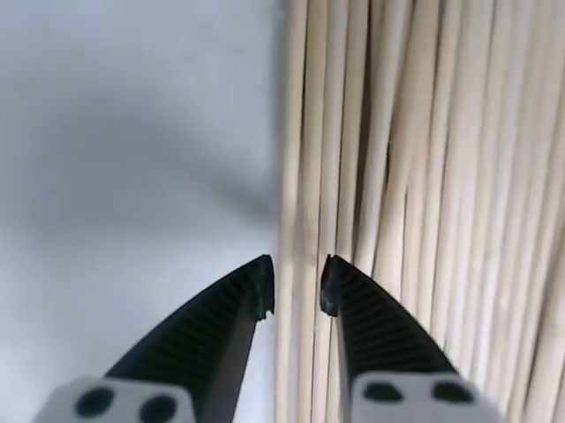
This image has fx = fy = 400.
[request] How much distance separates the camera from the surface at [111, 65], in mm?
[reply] About 122 millimeters from the camera.
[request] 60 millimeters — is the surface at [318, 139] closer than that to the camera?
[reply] no
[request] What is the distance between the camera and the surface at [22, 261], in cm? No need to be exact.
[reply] Approximately 14 centimeters.
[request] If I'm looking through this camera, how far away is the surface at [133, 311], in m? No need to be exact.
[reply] It's 0.15 meters away.
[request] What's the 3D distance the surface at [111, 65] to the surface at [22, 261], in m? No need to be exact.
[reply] 0.08 meters
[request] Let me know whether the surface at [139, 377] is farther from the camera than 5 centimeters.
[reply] yes
